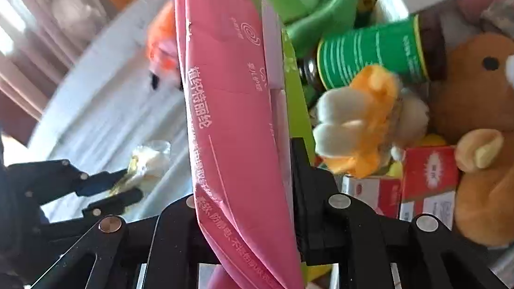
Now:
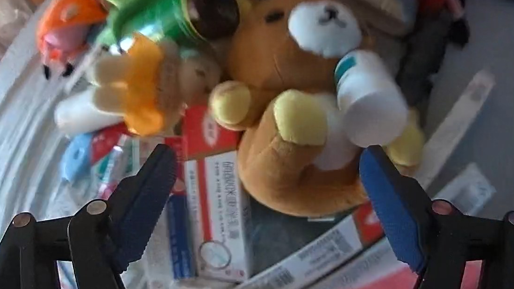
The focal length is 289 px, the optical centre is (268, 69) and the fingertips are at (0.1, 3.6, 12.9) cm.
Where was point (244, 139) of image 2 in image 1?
[469, 180]
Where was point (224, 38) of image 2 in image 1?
[439, 79]
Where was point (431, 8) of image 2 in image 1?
out of view
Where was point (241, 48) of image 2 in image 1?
[460, 92]
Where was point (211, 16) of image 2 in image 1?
[436, 56]
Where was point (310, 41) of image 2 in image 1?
out of view
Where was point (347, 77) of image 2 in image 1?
out of view
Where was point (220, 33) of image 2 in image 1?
[438, 74]
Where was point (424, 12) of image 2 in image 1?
out of view
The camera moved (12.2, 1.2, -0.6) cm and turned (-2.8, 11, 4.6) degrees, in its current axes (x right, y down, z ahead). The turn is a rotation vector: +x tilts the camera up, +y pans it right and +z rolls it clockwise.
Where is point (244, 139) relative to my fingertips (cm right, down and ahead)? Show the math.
Same point in image 1: (469, 180)
Lens distortion: too large to triangulate
Depth by eye: about 17.5 cm
Right of the camera = (x - centre x) * depth / focal length = (244 - 268) * 17.5 / 289 = -1.5 cm
Down from the camera = (y - centre y) * depth / focal length = (139 - 69) * 17.5 / 289 = 4.2 cm
From the fingertips = (right, down, depth) - fingertips = (-1.5, 4.2, 17.5) - (0.1, 3.6, 12.9) = (-1.6, 0.6, 4.6) cm
Between the fingers? no
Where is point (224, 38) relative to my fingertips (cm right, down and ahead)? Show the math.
Same point in image 1: (439, 79)
Lens distortion: too large to triangulate
Depth by eye: about 21.7 cm
Right of the camera = (x - centre x) * depth / focal length = (224 - 268) * 21.7 / 289 = -3.3 cm
Down from the camera = (y - centre y) * depth / focal length = (38 - 69) * 21.7 / 289 = -2.3 cm
From the fingertips = (right, down, depth) - fingertips = (-3.3, -2.3, 21.7) - (0.1, 3.6, 12.9) = (-3.4, -5.9, 8.8) cm
Between the fingers? no
